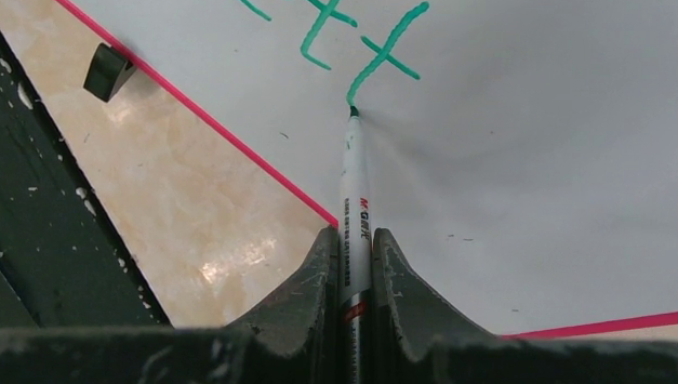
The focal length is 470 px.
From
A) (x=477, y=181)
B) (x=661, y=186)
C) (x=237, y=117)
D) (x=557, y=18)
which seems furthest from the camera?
(x=237, y=117)

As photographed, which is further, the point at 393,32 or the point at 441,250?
the point at 441,250

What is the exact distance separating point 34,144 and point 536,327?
0.287 m

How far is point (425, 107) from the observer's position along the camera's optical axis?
163 mm

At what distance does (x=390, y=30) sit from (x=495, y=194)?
0.076 meters

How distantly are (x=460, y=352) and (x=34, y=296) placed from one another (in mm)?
320

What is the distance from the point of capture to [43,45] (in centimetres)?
25.5

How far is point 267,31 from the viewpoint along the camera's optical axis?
0.173 m

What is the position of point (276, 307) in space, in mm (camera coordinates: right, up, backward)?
(-11, -20, -83)

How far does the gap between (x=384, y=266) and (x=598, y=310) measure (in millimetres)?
148

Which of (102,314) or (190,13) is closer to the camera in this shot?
(190,13)

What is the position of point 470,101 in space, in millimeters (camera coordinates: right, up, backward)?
(44, 30, -151)

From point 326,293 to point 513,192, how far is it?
0.108 m

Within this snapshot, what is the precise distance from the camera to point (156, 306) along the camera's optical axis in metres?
0.293

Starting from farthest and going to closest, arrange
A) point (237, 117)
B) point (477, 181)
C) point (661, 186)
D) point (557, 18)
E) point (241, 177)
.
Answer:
point (241, 177) → point (237, 117) → point (477, 181) → point (661, 186) → point (557, 18)

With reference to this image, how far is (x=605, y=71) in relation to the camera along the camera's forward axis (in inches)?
4.76

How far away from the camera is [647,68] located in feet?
0.375

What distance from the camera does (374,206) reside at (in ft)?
0.752

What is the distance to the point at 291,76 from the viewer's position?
18.5cm

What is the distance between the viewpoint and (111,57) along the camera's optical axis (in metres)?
0.219

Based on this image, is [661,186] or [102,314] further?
[102,314]

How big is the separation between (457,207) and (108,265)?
8.18 inches

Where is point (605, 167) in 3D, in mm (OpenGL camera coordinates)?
(85, 8, -143)
